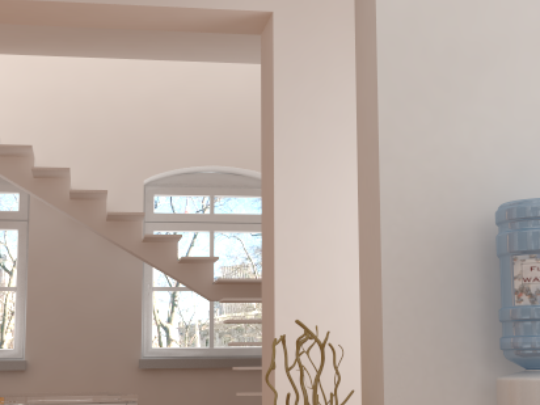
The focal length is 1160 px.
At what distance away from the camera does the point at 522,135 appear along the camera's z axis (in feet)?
14.2

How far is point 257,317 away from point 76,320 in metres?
2.83

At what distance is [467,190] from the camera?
426 cm

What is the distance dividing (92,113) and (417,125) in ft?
21.8

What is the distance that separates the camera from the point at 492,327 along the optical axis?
420cm

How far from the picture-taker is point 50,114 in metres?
10.5

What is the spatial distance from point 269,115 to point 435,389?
120 inches

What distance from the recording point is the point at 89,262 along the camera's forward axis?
34.0 ft

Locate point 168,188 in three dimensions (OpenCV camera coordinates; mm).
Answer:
(-944, -137, 10888)

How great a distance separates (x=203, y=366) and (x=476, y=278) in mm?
6336

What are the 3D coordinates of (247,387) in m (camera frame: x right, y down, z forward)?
(-0.20, 1.64, 10.42)

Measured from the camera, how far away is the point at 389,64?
428 centimetres

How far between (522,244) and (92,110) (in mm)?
7166

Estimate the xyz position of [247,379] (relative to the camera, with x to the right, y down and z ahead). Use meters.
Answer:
(-0.20, 1.57, 10.43)

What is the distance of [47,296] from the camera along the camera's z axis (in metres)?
10.3

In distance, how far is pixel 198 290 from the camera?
32.1 feet

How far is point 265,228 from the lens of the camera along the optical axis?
6963 mm

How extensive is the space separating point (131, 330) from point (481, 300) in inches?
255

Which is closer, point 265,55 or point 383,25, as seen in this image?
point 383,25
